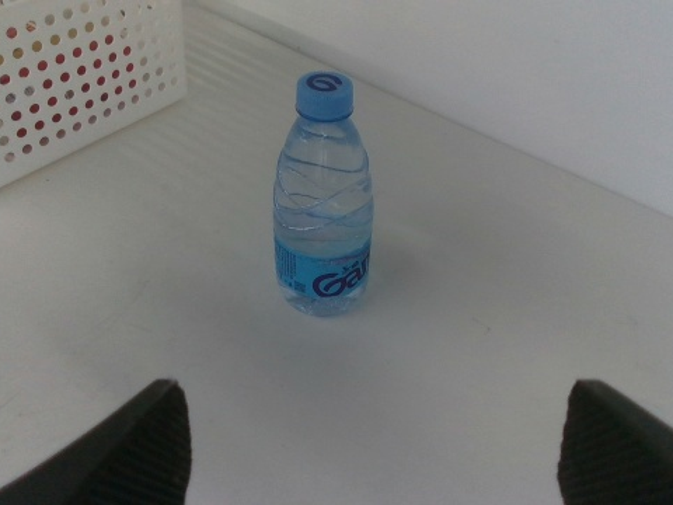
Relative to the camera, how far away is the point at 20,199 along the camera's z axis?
52.2 centimetres

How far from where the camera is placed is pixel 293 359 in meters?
0.418

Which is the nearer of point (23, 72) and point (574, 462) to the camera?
point (574, 462)

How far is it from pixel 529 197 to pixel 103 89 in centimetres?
37.8

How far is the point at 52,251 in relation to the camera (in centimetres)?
48.0

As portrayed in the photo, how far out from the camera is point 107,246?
48.7 cm

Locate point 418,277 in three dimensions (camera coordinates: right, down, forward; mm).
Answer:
(62, 18, 476)

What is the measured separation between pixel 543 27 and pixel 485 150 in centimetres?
11.8

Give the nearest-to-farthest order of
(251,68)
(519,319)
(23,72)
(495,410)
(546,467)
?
(546,467)
(495,410)
(519,319)
(23,72)
(251,68)

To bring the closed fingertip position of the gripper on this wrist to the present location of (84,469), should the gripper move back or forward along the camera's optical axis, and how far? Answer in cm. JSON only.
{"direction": "back", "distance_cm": 3.5}

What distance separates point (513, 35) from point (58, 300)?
424 millimetres

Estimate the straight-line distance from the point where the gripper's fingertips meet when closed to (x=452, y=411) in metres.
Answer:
0.291

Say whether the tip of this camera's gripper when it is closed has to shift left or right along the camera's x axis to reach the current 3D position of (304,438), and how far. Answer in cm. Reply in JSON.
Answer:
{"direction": "left", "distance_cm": 2.7}

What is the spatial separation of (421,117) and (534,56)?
12.6 cm

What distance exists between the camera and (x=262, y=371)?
0.411 meters

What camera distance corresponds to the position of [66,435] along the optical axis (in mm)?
374

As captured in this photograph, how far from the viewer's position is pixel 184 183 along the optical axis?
544 millimetres

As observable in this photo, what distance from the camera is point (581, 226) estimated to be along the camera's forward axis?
0.521 m

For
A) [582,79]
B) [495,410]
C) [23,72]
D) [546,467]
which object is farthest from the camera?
[582,79]

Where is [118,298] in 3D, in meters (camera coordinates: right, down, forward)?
(-0.154, 0.032, 0.451)

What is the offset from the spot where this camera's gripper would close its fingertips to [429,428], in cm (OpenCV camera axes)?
(4.8, 7.5, 26.7)

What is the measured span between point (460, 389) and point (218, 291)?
183 millimetres

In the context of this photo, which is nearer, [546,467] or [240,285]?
[546,467]

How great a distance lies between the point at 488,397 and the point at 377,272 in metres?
0.126

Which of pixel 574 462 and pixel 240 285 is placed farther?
pixel 240 285

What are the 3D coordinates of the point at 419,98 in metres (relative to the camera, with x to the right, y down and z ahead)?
(0.086, -0.159, 0.655)

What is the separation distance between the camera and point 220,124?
609mm
